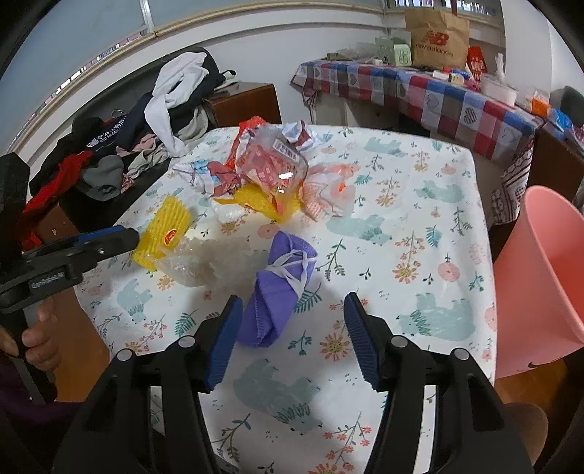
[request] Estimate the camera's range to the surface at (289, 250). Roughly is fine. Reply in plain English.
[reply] 18 centimetres.
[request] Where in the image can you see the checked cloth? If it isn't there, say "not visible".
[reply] (438, 91)
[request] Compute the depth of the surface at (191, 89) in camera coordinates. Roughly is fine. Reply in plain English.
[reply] I'd say 58 centimetres.
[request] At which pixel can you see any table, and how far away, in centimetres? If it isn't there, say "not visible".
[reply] (419, 226), 20 centimetres
